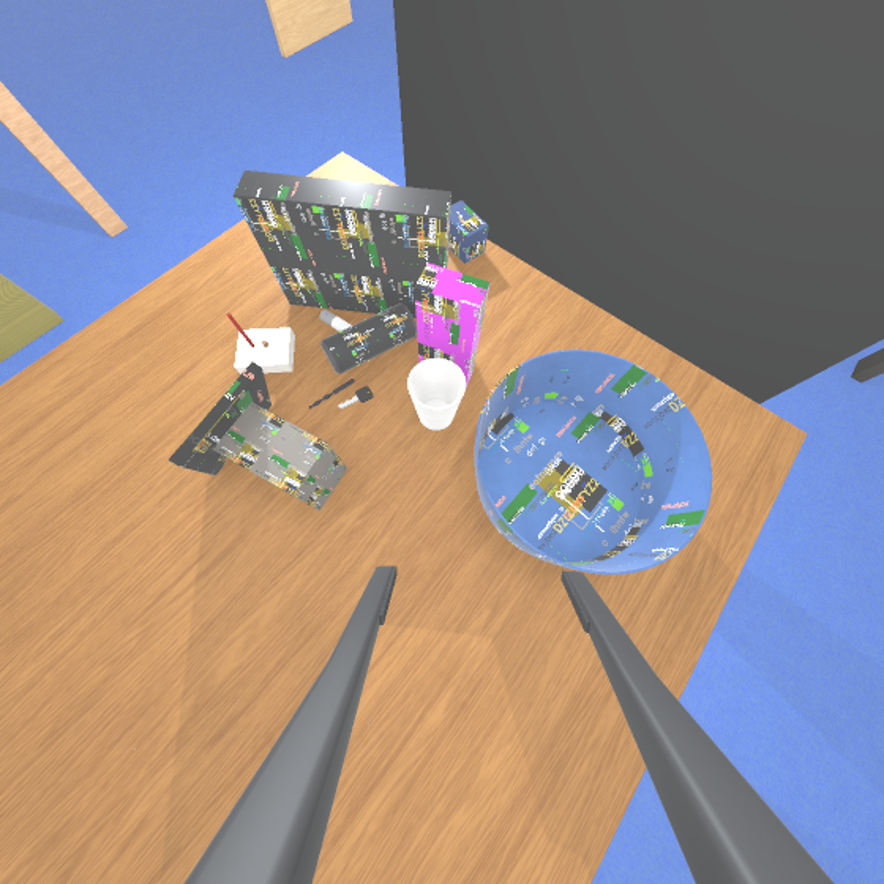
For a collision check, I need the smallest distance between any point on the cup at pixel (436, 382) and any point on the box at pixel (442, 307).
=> 1.3 cm
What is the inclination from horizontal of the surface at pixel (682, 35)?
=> 90 degrees
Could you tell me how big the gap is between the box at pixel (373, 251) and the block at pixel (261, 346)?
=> 5.7 cm
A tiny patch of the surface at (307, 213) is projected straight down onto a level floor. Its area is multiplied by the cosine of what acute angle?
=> 90 degrees
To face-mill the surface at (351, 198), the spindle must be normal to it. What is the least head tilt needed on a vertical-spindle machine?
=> 0 degrees
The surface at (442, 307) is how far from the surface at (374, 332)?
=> 15.5 cm
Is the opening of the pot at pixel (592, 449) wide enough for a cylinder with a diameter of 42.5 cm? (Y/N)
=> N
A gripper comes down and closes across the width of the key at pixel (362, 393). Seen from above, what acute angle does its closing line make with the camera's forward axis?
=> 31 degrees
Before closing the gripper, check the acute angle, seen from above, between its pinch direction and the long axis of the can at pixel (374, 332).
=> 34 degrees
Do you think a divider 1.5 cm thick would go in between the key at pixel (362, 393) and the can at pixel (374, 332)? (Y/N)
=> Y
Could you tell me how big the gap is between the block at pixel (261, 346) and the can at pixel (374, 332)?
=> 5.0 cm
